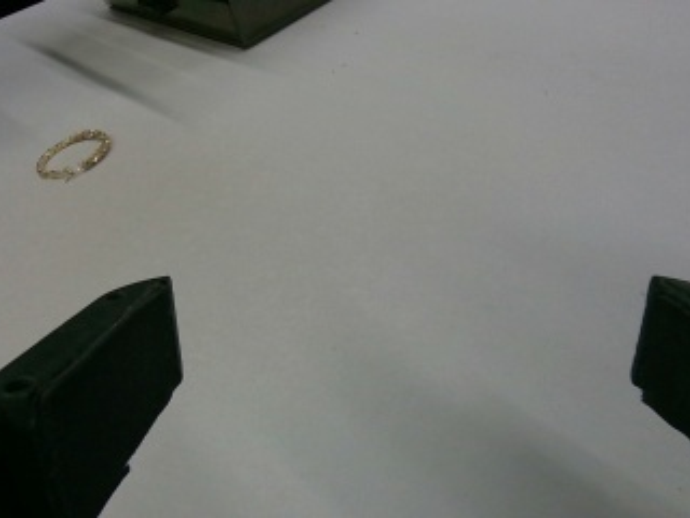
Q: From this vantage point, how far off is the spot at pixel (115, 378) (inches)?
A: Approximately 2.8 in.
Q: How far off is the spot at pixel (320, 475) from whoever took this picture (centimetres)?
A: Approximately 13.2 cm.
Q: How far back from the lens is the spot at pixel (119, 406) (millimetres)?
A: Approximately 71 mm.
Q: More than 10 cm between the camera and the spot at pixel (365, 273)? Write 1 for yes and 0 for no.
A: 1
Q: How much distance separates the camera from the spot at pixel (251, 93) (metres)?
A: Approximately 0.295 m.
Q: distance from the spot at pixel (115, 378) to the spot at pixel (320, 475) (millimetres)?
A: Approximately 80 mm.
